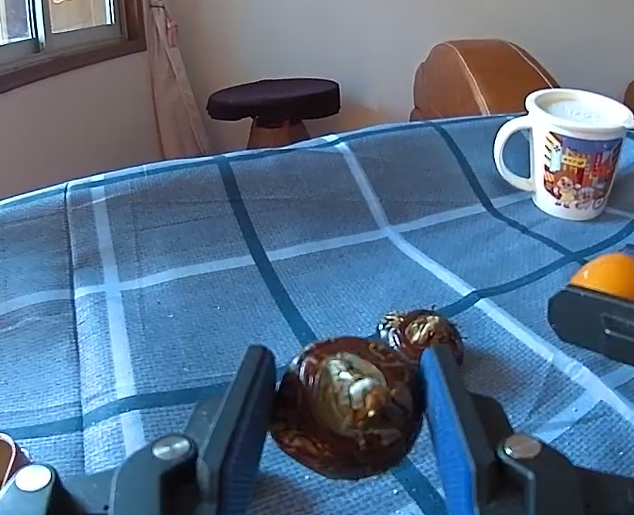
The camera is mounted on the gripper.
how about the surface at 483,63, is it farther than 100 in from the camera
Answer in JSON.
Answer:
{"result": false}
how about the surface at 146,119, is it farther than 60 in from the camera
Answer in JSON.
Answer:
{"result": true}
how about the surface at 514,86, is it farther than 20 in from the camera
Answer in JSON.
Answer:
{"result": true}
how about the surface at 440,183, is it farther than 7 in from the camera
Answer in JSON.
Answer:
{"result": true}
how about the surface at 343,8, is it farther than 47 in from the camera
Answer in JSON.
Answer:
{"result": true}
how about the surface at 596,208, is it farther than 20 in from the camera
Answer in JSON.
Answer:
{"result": false}
